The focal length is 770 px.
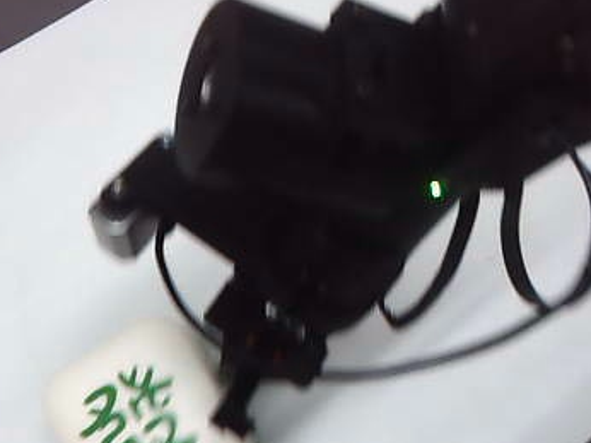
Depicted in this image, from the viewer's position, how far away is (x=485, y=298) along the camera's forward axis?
474mm

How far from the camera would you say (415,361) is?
45.9cm

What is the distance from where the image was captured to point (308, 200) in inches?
10.77

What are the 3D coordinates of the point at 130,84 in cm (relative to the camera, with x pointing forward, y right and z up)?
(54.5, -11.2, 9.3)

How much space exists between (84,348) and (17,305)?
0.05 m

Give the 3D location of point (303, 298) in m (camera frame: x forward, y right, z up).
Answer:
(0.332, 0.003, -0.033)

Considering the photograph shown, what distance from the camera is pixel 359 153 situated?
0.848 feet

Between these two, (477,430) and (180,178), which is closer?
(180,178)

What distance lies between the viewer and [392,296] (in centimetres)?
47.6

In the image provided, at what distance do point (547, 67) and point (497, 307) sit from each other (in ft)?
0.90

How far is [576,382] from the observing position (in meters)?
0.45

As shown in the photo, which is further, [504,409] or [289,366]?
[504,409]

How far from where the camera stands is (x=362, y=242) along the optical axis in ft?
1.00

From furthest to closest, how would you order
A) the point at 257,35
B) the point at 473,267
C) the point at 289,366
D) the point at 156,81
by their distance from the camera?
the point at 156,81
the point at 473,267
the point at 289,366
the point at 257,35

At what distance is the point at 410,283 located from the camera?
0.48 m

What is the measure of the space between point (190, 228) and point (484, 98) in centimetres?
15.5

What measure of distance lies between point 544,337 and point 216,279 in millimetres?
205

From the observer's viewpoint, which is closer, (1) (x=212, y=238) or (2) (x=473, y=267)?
(1) (x=212, y=238)

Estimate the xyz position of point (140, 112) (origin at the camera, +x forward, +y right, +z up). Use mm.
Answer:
(535, -104, 73)

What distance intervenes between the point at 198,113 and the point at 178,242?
0.791ft

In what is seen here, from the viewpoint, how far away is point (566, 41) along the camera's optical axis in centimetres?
21.7

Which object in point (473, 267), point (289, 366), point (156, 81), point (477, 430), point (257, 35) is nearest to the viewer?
point (257, 35)

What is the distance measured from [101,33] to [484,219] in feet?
0.97
